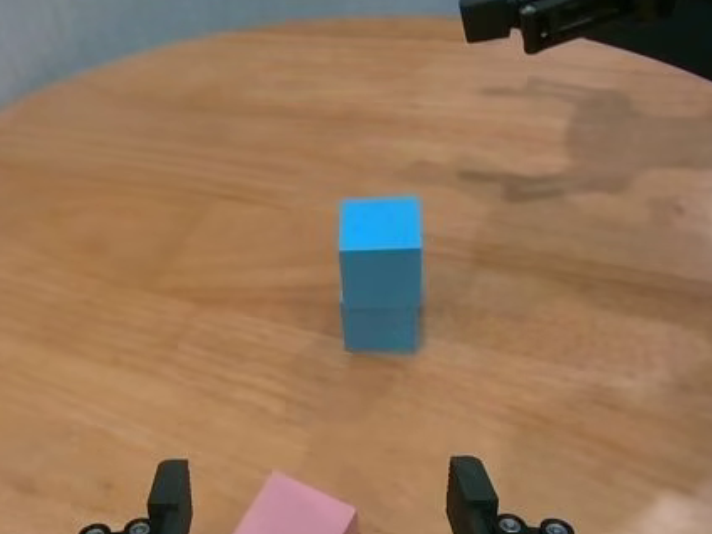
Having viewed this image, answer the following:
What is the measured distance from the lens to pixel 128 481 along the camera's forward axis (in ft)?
0.790

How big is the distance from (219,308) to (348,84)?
20.5cm

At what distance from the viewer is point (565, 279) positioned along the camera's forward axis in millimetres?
303

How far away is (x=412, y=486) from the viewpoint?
0.234 metres

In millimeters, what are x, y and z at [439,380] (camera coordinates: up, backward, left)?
(-45, -267, -33)

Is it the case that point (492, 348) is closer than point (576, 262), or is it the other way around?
point (492, 348)

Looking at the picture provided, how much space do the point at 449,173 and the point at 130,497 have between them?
231mm

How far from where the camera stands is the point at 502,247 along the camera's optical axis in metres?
0.320

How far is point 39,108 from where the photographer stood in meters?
0.462

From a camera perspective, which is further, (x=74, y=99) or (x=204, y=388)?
(x=74, y=99)

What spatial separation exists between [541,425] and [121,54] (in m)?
0.471

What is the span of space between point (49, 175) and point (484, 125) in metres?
0.267

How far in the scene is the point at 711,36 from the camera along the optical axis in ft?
3.621

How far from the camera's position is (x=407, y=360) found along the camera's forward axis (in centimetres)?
27.6

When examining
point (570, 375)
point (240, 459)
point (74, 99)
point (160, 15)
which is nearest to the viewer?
point (240, 459)

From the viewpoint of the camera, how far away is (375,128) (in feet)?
1.323

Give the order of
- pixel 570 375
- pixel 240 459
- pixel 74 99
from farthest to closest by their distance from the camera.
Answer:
pixel 74 99, pixel 570 375, pixel 240 459

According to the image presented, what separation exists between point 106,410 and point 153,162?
0.183 m

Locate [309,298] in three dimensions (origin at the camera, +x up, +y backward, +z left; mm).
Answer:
(-15, -305, 22)

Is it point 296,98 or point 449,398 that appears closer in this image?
point 449,398

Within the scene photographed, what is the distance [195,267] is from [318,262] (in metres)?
0.062

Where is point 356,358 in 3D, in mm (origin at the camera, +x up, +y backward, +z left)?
(-39, -277, 0)

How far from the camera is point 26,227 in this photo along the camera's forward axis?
1.184 feet
